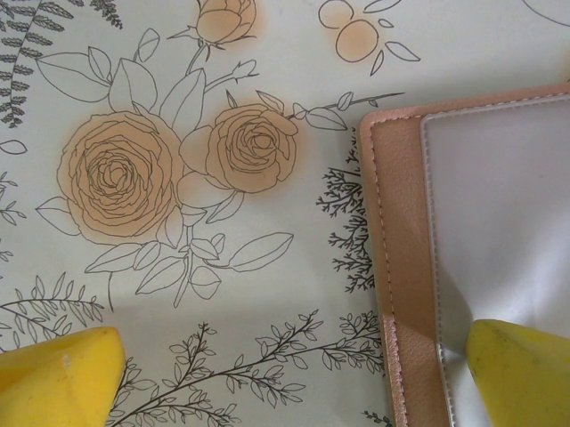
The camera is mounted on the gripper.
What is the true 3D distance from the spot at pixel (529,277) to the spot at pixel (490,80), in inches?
2.2

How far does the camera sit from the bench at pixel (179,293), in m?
0.104

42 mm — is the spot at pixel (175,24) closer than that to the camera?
nope

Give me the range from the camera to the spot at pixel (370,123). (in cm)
9.2

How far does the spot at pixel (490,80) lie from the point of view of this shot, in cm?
9.6

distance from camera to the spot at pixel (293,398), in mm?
101

